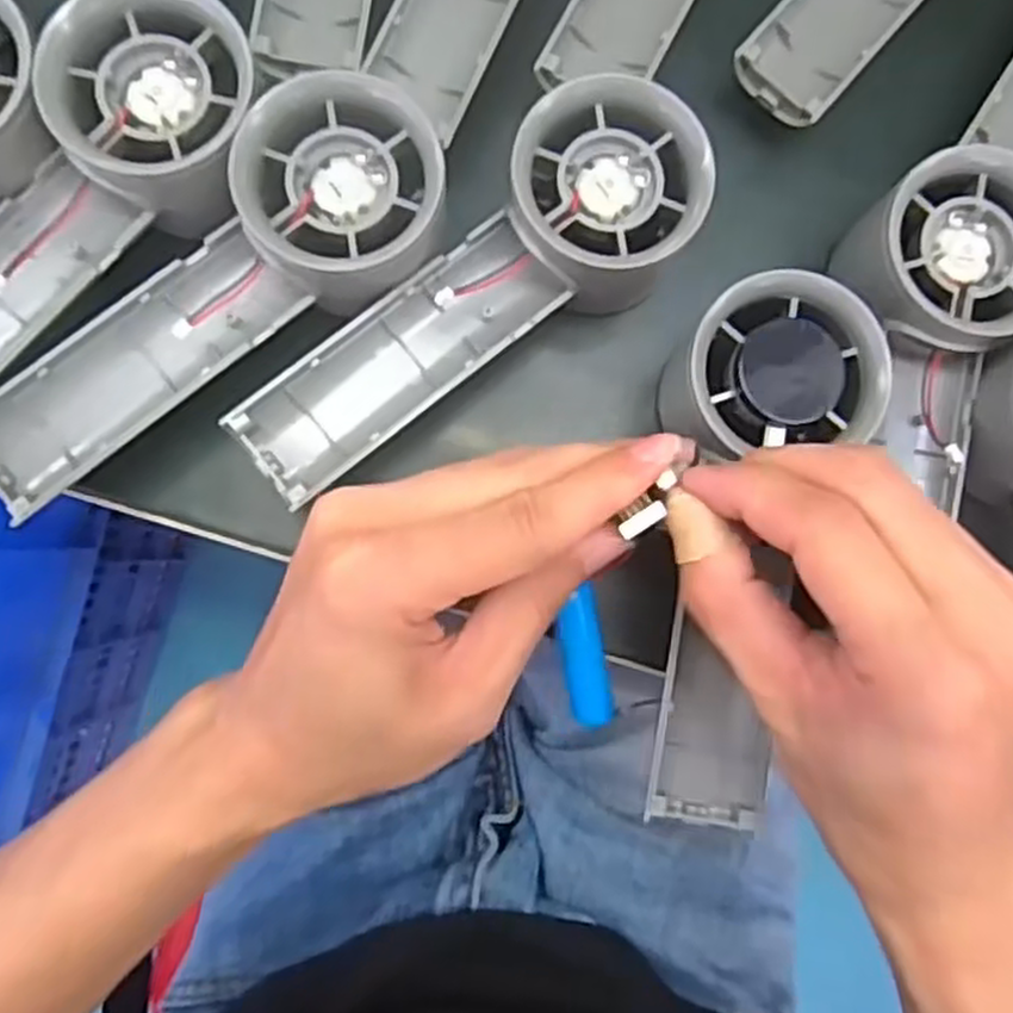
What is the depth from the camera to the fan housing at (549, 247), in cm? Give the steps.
Edge pixels: (687, 107), (288, 509)
True size across the view ≈ 16.6 cm
Apparent size = √((687 − 288)² + (509 − 107)²) = 566 px
Focal length ≈ 910 px
Depth = focal length × true size ÷ apparent size = 910 × 16.6 ÷ 566 = 26.7 cm
